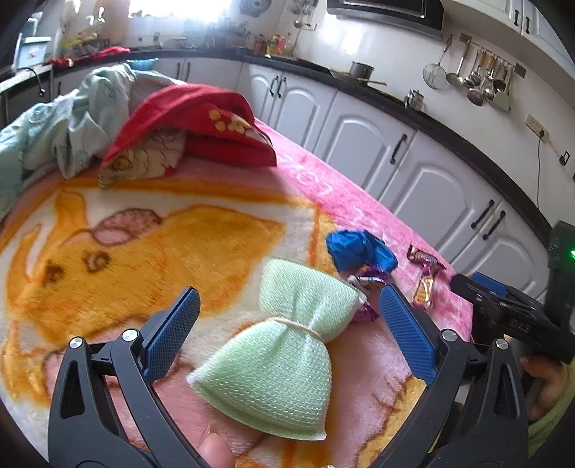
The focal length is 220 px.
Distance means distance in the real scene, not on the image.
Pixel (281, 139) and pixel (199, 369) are 46.7 centimetres apart.
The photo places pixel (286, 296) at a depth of 15.2 centimetres.
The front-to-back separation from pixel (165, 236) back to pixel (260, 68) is 92.6 centimetres.
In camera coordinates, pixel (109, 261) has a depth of 15.4 centimetres.
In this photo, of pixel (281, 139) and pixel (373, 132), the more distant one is pixel (373, 132).
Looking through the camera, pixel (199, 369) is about 10.7 centimetres away.
